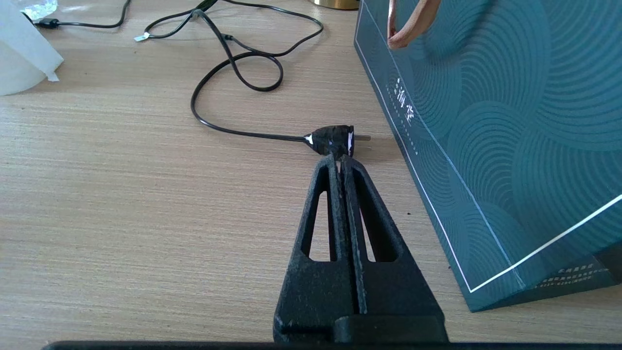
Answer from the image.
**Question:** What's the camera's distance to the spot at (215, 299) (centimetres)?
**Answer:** 19.6 cm

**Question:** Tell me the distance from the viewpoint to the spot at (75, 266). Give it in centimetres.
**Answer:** 20.9 cm

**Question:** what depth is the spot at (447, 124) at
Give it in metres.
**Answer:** 0.190 m

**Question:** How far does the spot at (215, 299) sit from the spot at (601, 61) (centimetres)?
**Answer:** 21.5 cm

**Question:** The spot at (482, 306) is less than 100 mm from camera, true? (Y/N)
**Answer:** N

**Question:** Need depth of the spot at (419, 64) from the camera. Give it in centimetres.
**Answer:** 21.2 cm

